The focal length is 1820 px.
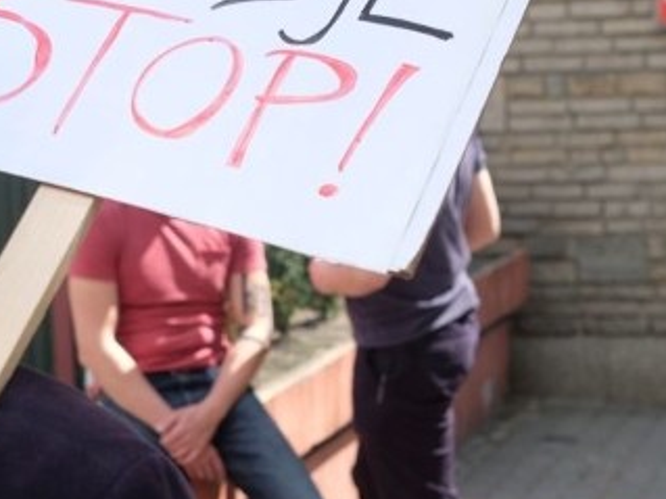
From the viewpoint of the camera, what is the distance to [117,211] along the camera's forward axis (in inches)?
187

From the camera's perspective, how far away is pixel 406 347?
515cm

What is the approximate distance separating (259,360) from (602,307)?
19.2 ft

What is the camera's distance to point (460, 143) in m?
1.68

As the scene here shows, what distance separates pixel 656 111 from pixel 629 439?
1902mm

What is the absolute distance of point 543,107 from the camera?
10.5m

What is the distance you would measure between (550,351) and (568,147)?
1.19 metres

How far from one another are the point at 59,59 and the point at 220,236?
321 cm

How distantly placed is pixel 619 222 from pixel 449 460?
17.6 feet

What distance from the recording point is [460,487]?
8.56m

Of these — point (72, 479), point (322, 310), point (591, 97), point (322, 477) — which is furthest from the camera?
point (591, 97)

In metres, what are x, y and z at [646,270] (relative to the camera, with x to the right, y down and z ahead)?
(1.77, 0.12, 10.50)

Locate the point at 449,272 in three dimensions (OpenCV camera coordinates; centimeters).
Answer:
(33, 7, 519)

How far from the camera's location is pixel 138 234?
4772 mm

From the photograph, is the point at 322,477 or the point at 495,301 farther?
the point at 495,301

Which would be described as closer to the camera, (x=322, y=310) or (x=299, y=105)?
(x=299, y=105)

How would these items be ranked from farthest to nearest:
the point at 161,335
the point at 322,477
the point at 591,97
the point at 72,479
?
the point at 591,97 > the point at 322,477 > the point at 161,335 > the point at 72,479

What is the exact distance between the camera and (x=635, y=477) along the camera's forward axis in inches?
347

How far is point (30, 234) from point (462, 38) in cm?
46

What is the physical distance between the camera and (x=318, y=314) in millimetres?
8586

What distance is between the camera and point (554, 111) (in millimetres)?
10510

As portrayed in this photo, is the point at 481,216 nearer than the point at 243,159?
No

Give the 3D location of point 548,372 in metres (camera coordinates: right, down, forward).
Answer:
(1.25, 0.72, 10.69)
